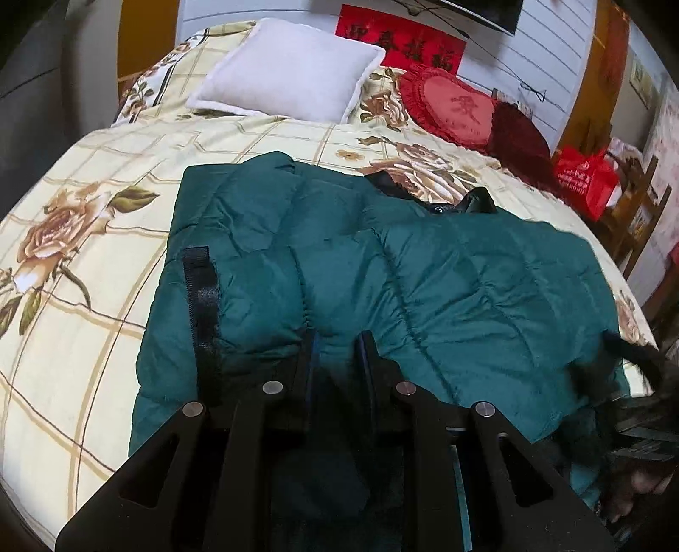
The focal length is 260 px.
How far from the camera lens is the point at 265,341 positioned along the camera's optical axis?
10.8 centimetres

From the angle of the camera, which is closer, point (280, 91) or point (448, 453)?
point (448, 453)

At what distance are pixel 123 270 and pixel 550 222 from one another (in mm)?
702

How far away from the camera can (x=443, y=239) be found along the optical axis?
145 millimetres

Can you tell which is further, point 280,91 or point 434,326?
point 280,91

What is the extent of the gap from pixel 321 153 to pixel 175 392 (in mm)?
374

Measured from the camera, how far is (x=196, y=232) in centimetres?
13.6

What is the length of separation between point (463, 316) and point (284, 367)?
96 mm

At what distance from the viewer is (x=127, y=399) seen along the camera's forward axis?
0.109 m

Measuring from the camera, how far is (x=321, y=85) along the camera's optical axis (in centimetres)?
49.8

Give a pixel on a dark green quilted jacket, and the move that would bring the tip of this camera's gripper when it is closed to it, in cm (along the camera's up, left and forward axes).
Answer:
[425,272], offset (3.8, -4.8, 0.4)

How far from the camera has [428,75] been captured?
2.322 feet

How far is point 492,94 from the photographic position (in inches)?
29.68

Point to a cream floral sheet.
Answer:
[85, 221]

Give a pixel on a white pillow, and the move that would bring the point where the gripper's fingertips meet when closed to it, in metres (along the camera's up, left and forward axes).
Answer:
[289,85], offset (0.479, 0.106, 0.349)

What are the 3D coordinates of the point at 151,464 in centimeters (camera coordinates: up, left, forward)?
(-4.8, 4.7, 4.1)

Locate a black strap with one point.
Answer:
(202, 297)

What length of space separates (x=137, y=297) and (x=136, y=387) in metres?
0.072

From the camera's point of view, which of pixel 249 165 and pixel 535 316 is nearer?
pixel 535 316

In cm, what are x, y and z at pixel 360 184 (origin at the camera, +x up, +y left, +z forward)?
(8.9, -2.3, 23.6)

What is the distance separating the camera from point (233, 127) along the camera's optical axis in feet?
1.276

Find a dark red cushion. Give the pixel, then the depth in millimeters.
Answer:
(518, 136), 777 millimeters

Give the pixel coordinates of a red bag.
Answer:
[586,178]
